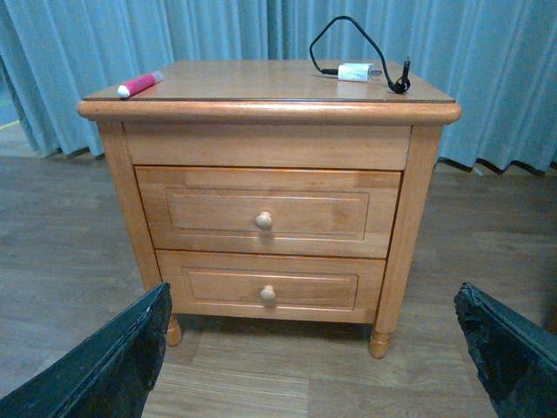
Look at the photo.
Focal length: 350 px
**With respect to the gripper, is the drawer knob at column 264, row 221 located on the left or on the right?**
Left

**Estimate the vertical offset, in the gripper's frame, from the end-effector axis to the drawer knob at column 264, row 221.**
19.3 cm down

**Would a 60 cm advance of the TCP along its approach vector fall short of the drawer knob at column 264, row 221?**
No

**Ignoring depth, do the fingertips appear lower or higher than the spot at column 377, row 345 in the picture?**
Higher

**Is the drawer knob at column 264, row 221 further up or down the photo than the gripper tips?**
Up

